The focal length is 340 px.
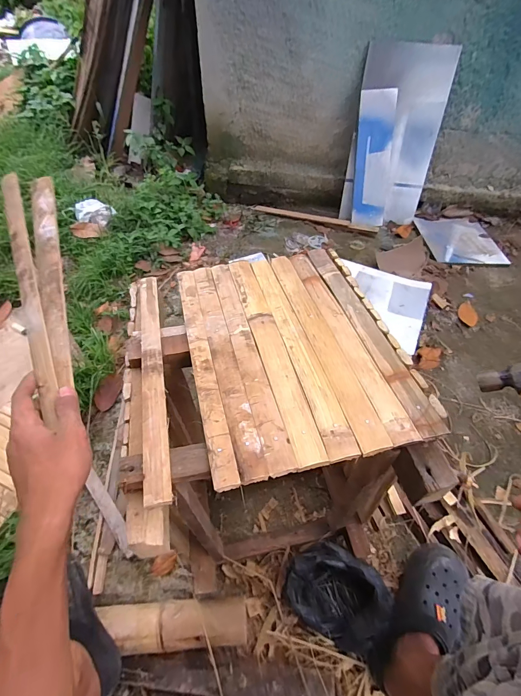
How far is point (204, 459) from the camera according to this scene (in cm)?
37.0

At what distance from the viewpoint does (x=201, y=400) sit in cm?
41.4

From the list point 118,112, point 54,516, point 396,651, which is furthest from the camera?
point 118,112

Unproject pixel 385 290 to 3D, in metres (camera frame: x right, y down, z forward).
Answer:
(0.463, -0.212, 1.251)

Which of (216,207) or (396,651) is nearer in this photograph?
(396,651)

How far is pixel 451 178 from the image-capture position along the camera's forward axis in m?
1.549

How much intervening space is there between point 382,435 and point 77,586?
0.606m

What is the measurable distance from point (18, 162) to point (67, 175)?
19.9 centimetres

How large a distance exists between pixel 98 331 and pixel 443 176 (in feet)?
5.310

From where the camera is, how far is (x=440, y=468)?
0.386m

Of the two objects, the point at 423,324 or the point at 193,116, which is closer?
the point at 423,324

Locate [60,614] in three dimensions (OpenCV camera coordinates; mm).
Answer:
(-169, 225, 284)

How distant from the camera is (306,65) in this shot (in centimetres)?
134.2

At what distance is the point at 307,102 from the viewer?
143.2 cm

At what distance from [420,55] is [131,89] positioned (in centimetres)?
134.0

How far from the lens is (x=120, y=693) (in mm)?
630

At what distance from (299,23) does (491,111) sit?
2.722 ft

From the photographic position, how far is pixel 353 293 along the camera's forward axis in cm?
54.2

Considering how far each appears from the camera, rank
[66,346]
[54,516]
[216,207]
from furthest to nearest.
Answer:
[216,207], [66,346], [54,516]

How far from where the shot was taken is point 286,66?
135.1 centimetres

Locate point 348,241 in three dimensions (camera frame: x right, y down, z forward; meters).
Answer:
(0.377, -0.453, 1.436)

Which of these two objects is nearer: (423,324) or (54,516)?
(54,516)

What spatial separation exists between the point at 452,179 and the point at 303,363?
5.227 feet
